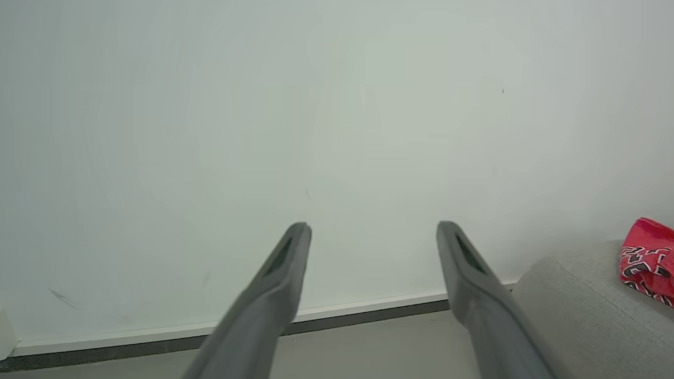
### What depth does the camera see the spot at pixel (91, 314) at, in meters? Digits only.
0.642

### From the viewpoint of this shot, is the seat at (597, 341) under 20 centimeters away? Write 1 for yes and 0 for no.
0

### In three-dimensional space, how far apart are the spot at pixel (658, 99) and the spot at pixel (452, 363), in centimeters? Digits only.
87.5

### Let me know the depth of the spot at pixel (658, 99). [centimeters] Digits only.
74.0

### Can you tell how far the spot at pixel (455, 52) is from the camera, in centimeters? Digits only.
59.7

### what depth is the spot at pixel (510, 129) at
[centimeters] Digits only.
68.6

